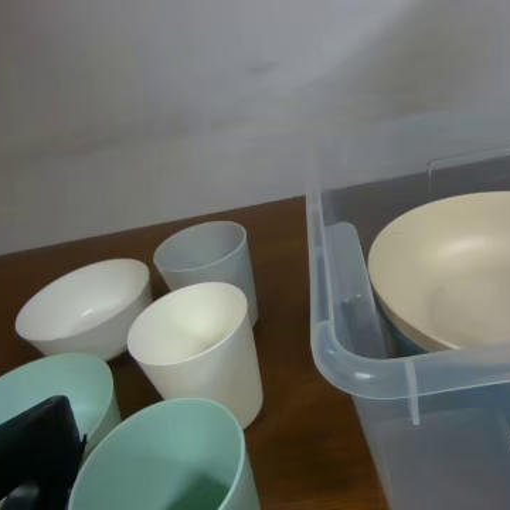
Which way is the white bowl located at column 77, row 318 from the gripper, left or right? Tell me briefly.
Left!
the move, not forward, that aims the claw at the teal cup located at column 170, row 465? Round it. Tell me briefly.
Correction is 7 cm to the left and 13 cm down.
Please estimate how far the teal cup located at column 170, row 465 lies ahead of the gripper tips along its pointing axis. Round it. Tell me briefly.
Something like 9 cm.
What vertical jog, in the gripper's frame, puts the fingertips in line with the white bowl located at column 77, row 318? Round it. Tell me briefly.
Go 18 cm down.
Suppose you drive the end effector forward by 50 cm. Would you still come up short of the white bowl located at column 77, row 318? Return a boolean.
false
